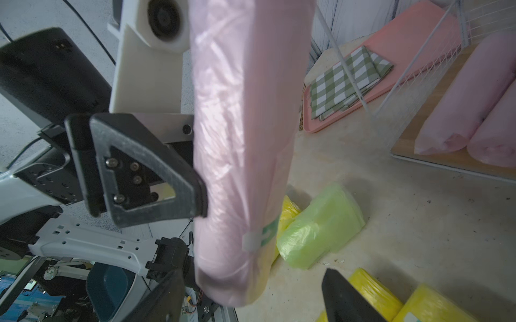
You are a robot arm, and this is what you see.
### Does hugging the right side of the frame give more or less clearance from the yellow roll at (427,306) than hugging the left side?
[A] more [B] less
B

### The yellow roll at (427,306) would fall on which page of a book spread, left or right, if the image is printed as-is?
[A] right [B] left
A

